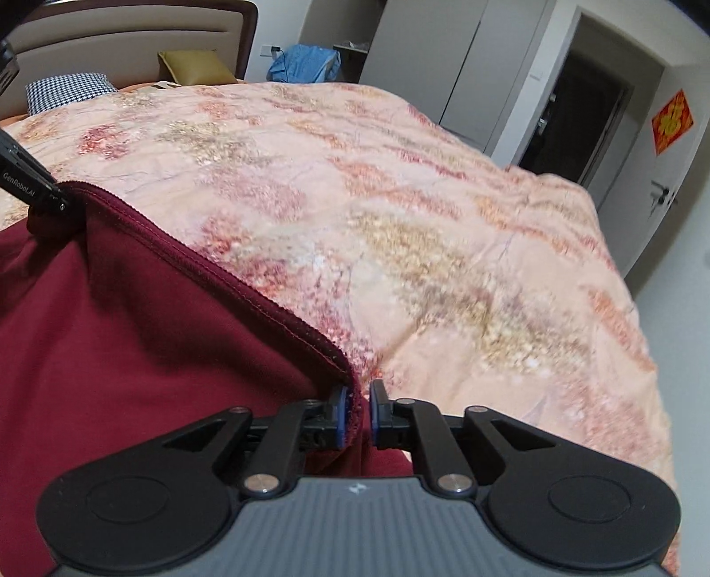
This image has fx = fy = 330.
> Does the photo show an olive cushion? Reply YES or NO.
YES.
